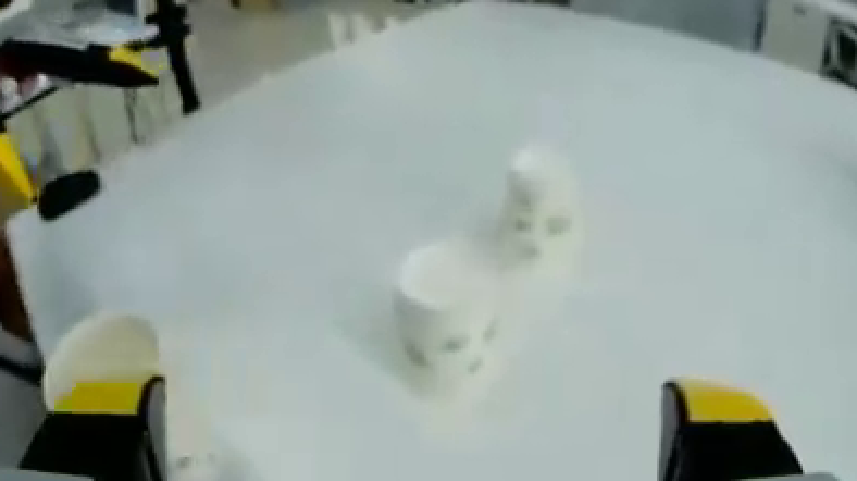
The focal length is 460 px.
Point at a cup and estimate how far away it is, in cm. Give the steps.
Position in the image: (444, 288)
Edge pixels: (396, 315), (497, 315)
Span in pixels = 497 − 396 = 101 px
Real span ≈ 5.5 cm
Depth = focal length × real span / span in pixels = 460 × 5.5 / 101 = 25.0 cm
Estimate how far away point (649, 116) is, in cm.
56.0
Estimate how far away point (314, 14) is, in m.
4.694
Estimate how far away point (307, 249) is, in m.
0.392
